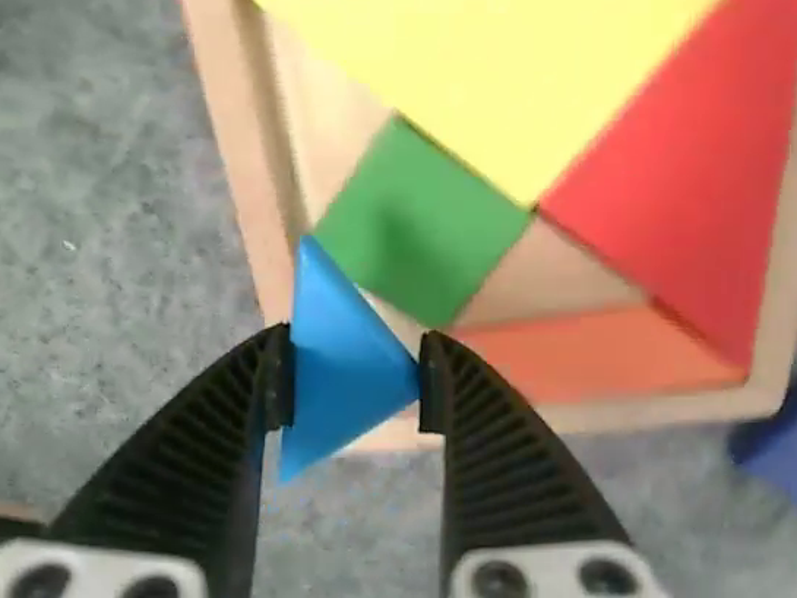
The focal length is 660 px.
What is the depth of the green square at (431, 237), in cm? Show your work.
Real size ~ 3.8 cm
Edges: (348, 178), (486, 277)
Size in the image = sqrt((486 - 348)**2 + (277 - 178)**2) = 170 px
Distance = focal length * real size / size in the image = 660 * 3.8 / 170 = 14.8 cm
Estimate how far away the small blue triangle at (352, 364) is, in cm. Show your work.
Real size ~ 2.2 cm
Edges: (294, 359), (416, 370)
Size in the image = sqrt((416 - 294)**2 + (370 - 359)**2) = 122 px
Distance = focal length * real size / size in the image = 660 * 2.2 / 122 = 11.9 cm
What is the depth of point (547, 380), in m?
0.164
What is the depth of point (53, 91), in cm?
13.9
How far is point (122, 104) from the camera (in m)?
0.140
